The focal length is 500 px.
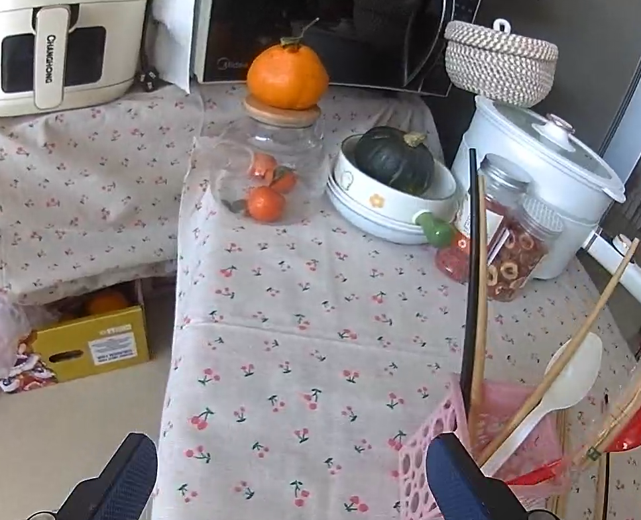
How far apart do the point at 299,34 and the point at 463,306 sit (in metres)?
0.396

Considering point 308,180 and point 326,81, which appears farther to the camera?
point 308,180

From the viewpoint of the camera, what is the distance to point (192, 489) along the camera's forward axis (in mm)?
227

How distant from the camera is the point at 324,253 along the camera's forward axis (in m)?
0.443

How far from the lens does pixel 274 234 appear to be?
0.446 metres

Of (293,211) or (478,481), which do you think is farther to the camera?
(293,211)

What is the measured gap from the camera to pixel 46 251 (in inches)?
18.21

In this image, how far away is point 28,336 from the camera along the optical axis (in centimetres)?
46.4

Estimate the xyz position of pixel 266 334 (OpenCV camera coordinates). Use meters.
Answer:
(-0.046, 0.063, 0.341)

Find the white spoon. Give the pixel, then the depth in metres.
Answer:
[569,387], 0.217 metres

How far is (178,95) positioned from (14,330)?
0.376 meters

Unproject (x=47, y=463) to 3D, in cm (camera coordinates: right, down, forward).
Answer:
(-41.0, 28.8, 45.1)

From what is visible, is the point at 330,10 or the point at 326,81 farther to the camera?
the point at 330,10

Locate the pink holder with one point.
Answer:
[418,471]

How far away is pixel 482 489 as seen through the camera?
70mm

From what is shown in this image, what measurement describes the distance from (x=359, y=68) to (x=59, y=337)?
0.597 meters

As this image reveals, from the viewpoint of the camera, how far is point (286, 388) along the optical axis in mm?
305

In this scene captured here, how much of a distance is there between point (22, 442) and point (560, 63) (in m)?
1.157

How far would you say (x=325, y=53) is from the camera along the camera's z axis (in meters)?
0.524
